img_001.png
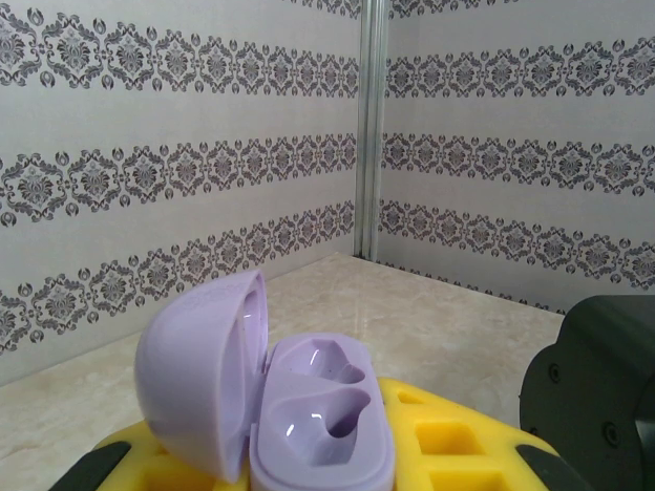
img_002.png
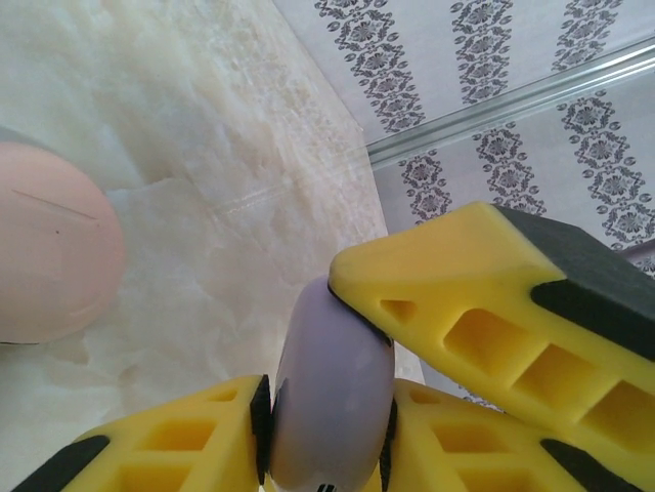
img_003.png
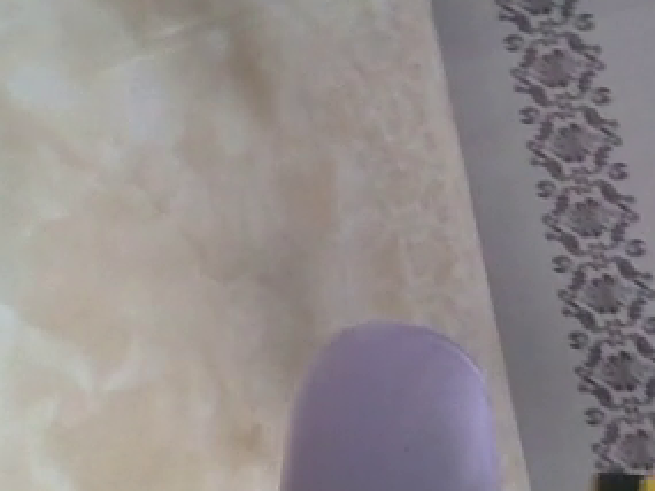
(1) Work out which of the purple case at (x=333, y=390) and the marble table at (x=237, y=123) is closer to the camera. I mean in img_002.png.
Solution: purple case
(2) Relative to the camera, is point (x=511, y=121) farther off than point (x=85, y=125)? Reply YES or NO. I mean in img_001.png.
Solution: YES
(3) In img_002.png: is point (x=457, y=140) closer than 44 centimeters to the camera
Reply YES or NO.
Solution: NO
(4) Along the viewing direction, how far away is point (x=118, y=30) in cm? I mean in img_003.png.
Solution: 24.6
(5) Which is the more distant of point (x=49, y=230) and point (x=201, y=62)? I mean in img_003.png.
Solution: point (x=201, y=62)
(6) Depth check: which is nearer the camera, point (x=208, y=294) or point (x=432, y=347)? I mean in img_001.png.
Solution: point (x=208, y=294)
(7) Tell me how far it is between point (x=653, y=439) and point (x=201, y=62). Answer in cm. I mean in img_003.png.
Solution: 50.2
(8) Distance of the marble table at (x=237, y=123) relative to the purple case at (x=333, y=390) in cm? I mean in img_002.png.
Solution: 21.6
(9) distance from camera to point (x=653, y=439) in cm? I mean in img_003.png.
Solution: 65.3
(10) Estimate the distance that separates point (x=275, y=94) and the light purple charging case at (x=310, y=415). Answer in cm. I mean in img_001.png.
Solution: 63.6
